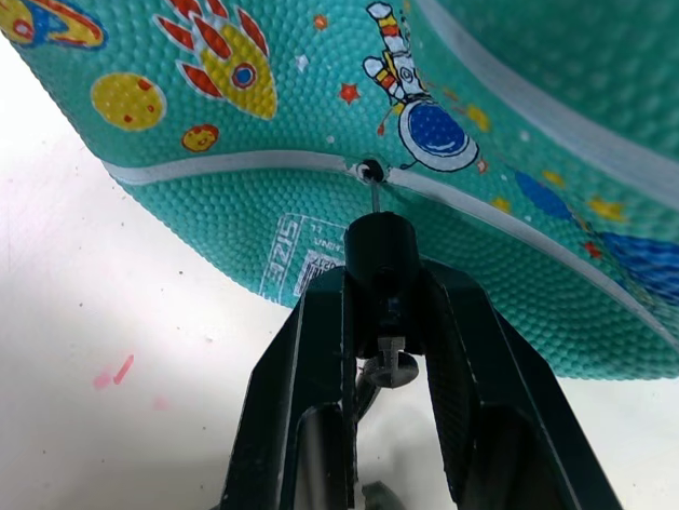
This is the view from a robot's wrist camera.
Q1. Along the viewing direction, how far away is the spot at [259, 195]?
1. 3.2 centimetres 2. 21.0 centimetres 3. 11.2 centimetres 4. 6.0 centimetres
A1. 3

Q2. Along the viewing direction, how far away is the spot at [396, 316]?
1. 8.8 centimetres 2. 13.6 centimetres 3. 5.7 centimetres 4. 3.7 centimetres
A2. 1

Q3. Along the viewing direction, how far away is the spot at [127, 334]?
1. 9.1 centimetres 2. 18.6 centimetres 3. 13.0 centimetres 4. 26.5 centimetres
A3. 2

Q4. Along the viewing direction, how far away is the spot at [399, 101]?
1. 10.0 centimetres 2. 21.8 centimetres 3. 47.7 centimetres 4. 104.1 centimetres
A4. 1

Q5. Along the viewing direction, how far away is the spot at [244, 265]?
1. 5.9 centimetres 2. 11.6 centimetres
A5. 2

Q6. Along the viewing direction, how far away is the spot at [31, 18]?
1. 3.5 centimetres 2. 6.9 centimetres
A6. 2

